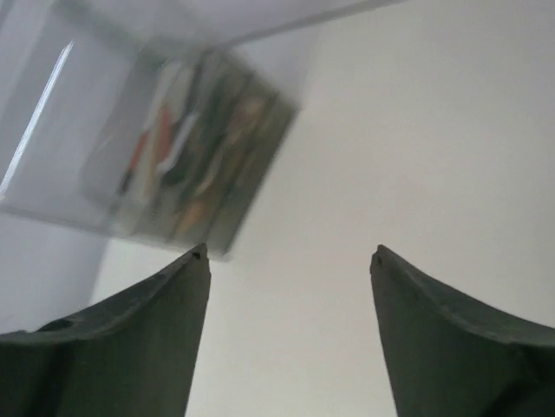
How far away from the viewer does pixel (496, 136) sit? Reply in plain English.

36.9 centimeters from the camera.

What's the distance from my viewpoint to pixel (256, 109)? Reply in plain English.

The camera is 50.8 centimeters from pixel (256, 109).

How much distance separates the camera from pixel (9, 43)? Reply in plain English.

Depth: 67.4 centimeters.

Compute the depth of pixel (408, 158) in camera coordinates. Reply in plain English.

Roughly 42.4 centimeters from the viewpoint.

